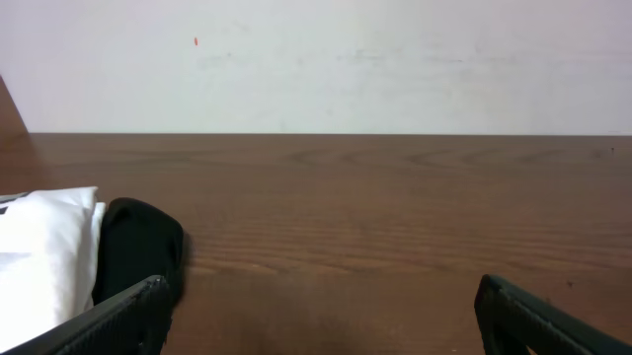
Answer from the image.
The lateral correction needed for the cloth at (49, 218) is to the left.
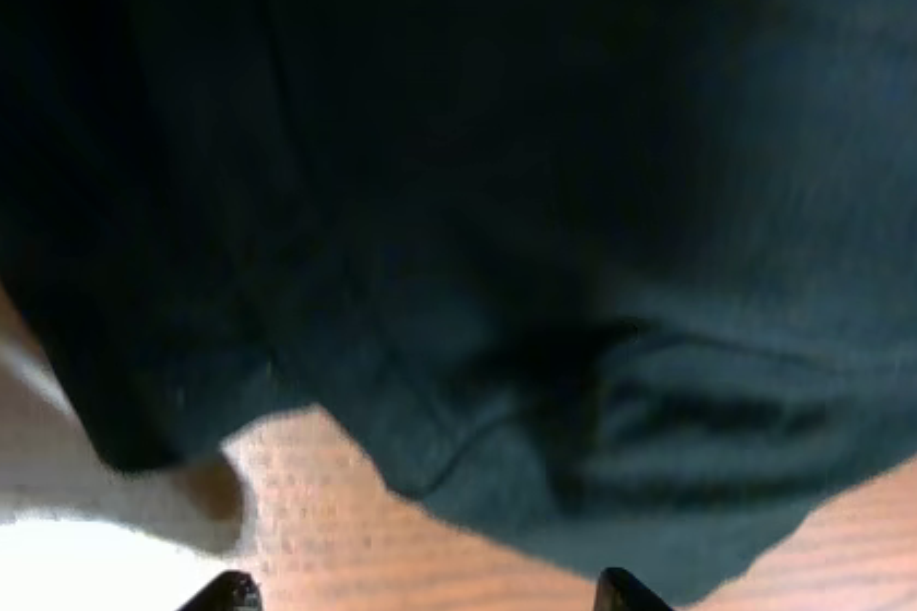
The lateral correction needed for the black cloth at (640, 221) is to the right.
